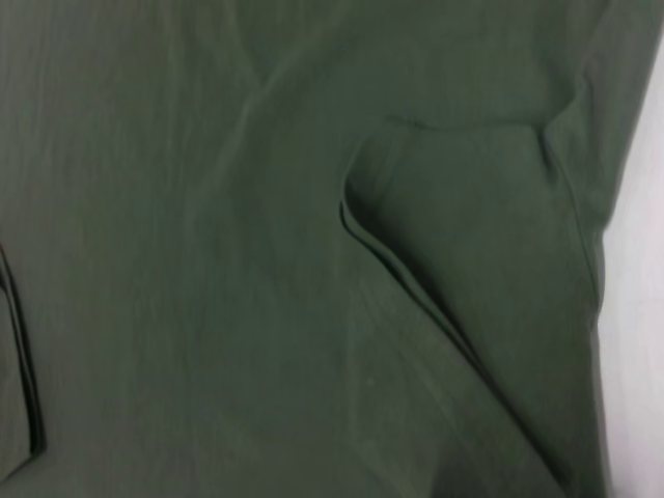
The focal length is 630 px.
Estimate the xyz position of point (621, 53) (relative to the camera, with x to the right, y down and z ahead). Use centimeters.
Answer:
(10.2, -7.1, 22.9)

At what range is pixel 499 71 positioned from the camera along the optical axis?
254mm

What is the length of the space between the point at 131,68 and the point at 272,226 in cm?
16.7

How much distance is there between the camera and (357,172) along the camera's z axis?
0.284 metres

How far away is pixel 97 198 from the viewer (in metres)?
0.390

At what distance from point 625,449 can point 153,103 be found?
307 millimetres

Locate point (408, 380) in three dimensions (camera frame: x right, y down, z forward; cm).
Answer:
(2.8, 5.2, 25.1)

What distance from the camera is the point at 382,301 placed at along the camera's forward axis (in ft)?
0.865

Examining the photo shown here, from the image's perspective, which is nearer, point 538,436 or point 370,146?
point 538,436

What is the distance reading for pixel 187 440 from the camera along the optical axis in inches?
12.23

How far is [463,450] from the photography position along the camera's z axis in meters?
0.234

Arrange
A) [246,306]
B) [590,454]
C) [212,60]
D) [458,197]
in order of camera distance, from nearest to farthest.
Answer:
[590,454] → [458,197] → [246,306] → [212,60]

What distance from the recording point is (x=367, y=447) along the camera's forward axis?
25.6 centimetres

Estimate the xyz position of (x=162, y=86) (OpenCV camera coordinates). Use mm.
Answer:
(-104, -98, 376)

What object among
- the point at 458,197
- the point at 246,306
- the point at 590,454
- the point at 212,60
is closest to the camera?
the point at 590,454

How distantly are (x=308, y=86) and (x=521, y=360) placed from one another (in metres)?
0.166

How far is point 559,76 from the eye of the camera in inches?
9.45

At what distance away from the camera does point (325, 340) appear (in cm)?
27.7

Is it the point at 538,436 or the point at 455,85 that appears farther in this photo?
the point at 455,85

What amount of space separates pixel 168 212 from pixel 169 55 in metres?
0.099

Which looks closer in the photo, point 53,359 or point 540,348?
point 540,348

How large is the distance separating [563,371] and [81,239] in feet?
0.969

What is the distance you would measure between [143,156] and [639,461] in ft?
0.978
